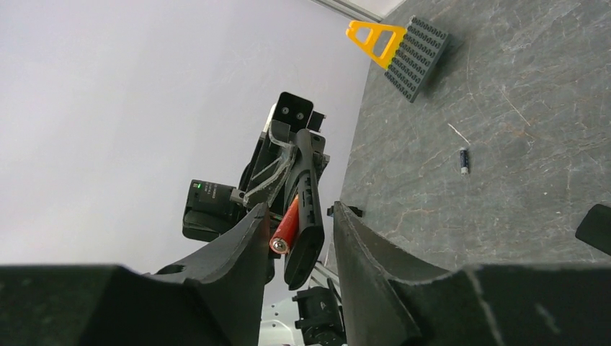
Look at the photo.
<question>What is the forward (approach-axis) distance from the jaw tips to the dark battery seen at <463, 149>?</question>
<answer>24.7 centimeters</answer>
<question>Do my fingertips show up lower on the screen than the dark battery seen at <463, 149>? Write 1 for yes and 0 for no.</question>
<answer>1</answer>
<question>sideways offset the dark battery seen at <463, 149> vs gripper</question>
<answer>Right: 24.6 centimeters</answer>
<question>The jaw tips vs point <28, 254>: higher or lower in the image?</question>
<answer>Higher</answer>
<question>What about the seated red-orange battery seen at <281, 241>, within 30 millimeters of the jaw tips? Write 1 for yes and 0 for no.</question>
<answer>1</answer>
